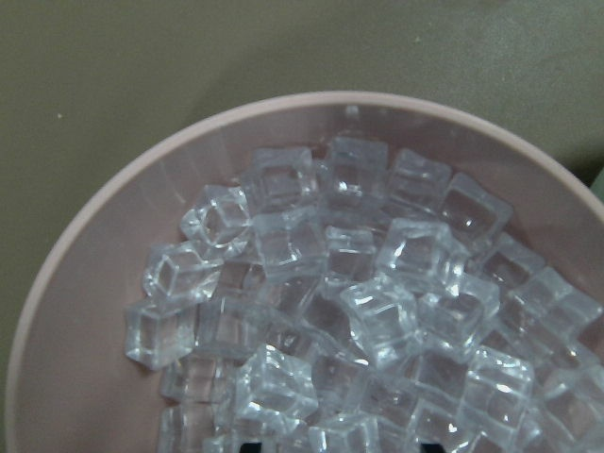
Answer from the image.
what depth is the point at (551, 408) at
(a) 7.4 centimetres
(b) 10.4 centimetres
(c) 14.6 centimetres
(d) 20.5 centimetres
(c) 14.6 centimetres
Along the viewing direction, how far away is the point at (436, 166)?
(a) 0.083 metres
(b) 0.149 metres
(b) 0.149 metres
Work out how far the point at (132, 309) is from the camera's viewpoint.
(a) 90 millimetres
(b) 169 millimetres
(b) 169 millimetres
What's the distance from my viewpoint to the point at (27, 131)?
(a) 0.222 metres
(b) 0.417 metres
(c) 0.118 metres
(a) 0.222 metres
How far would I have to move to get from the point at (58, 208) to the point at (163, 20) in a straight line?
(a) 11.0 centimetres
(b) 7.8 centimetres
(a) 11.0 centimetres
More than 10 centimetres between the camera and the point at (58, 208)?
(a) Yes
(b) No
(a) Yes
